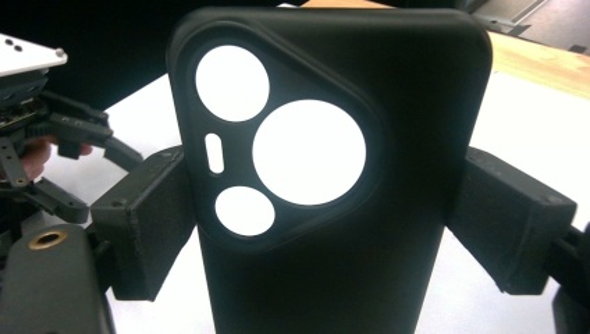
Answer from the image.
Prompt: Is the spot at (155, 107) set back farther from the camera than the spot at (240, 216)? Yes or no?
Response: yes

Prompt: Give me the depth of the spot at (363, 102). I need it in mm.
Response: 71 millimeters

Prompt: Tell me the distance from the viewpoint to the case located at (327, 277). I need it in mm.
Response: 90 millimeters

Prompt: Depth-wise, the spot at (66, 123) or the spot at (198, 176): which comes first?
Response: the spot at (198, 176)

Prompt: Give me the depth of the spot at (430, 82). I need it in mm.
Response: 71 millimeters

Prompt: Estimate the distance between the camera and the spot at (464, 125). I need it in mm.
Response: 74 millimeters

